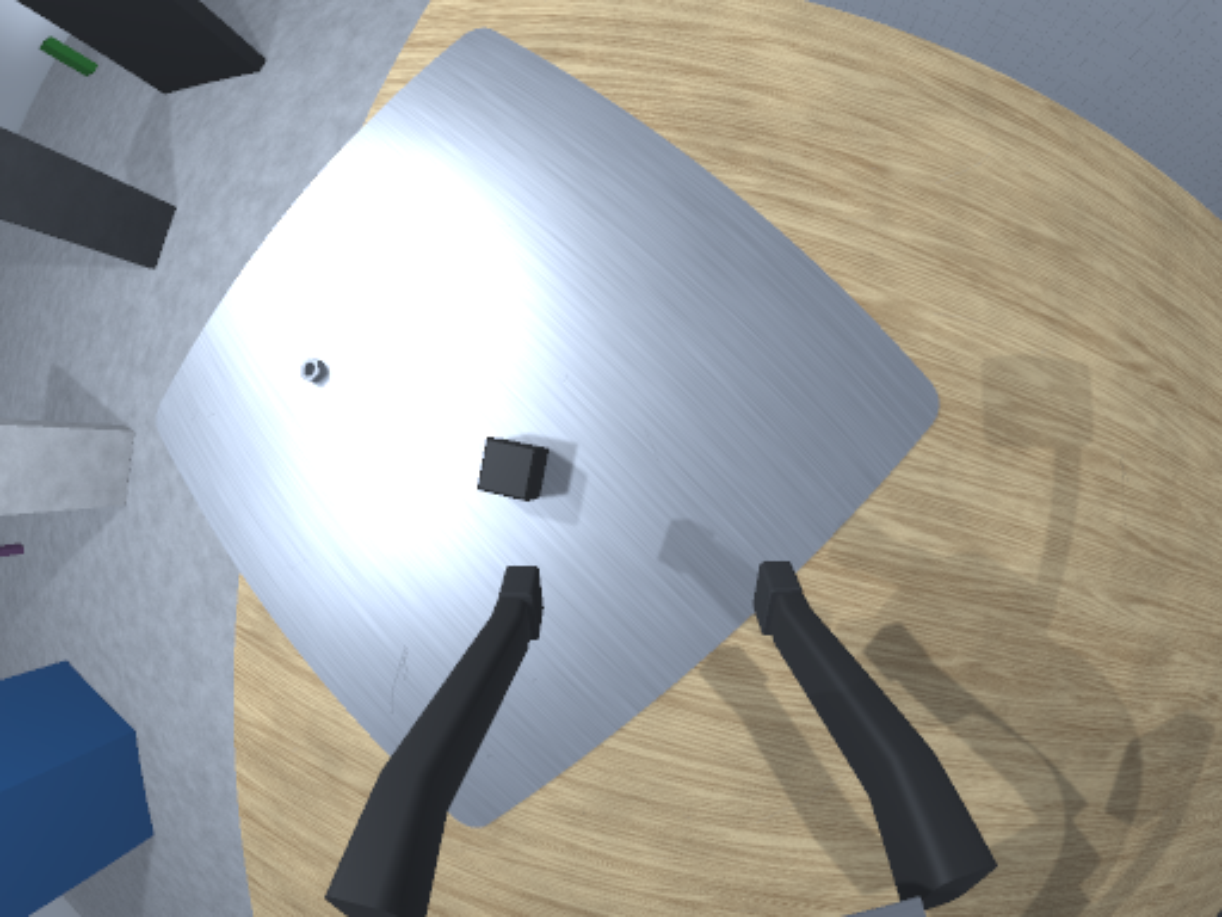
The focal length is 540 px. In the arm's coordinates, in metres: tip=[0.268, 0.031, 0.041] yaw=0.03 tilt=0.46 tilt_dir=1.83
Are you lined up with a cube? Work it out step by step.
Cube: at (511, 469)
Spot straight below the gripper: (658, 550)
Offset right in the picture ≈ -0.062 m
Offset up in the picture ≈ 0.039 m
Picture right, in the arm's axes = (cos(yaw), sin(yaw)) = (cos(0.03), sin(0.03)) = (1.000, 0.030)
Picture up, in the arm's axes = (-sin(yaw), cos(yaw)) = (-0.030, 1.000)
Move = offset right × picture right + offset up × picture up = -0.062 × (1.000, 0.030) + 0.039 × (-0.030, 1.000) = (-0.063, 0.037) m
New position = tip + move = (0.268, 0.031) + (-0.063, 0.037) = (0.205, 0.068) m
Distance to move = √((-0.063)² + 0.037²) = 0.073 m
Lined up (within 0.02 m)? 0.073 ≥ 0.02, so no
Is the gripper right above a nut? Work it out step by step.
Nut: at (309, 366)
Spot straight below the gripper: (658, 550)
Offset right in the picture ≈ -0.192 m
Offset up in the picture ≈ 0.097 m
Picture right, in the arm's axes = (cos(yaw), sin(yaw)) = (cos(0.03), sin(0.03)) = (1.000, 0.030)
Picture up, in the arm's axes = (-sin(yaw), cos(yaw)) = (-0.030, 1.000)
Move = offset right × picture right + offset up × picture up = -0.192 × (1.000, 0.030) + 0.097 × (-0.030, 1.000) = (-0.195, 0.091) m
New position = tip + move = (0.268, 0.031) + (-0.195, 0.091) = (0.073, 0.122) m
Distance to move = √((-0.195)² + 0.091²) = 0.215 m
Lined up (within 0.02 m)? 0.215 ≥ 0.02, so no
